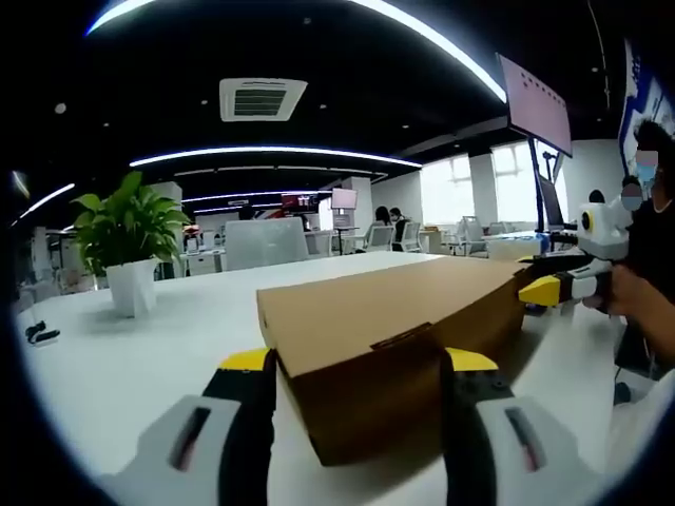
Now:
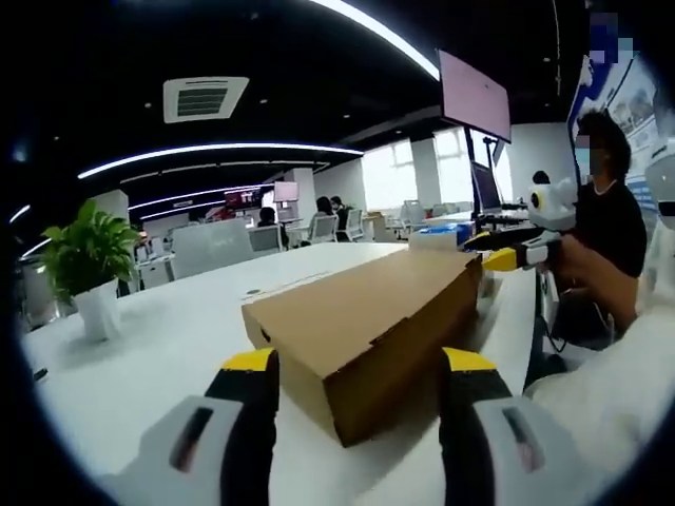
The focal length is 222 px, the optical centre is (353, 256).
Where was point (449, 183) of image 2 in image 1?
[506, 202]
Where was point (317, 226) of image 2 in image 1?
[374, 235]
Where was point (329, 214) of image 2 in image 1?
[387, 224]
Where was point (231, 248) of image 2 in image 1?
[283, 248]
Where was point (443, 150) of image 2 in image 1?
[500, 166]
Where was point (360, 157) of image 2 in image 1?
[418, 170]
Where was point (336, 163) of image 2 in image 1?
[395, 175]
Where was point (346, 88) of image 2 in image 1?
[405, 97]
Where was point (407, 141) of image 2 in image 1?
[465, 156]
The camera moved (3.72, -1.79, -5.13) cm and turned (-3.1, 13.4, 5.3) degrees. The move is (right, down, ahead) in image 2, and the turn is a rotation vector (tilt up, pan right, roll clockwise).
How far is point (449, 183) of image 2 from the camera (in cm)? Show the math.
Match in image 1: (506, 202)
Lens distortion: too large to triangulate
Depth by eye: about 438.6 cm
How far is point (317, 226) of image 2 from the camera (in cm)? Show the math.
Match in image 1: (374, 235)
Lens distortion: small
Without the rotation = (374, 235) rotated by (3.1, -13.4, -5.3) degrees = (319, 223)
Shift in y = 223 - 226 = -3 px, too small to triangulate
Depth by eye: about 308.0 cm
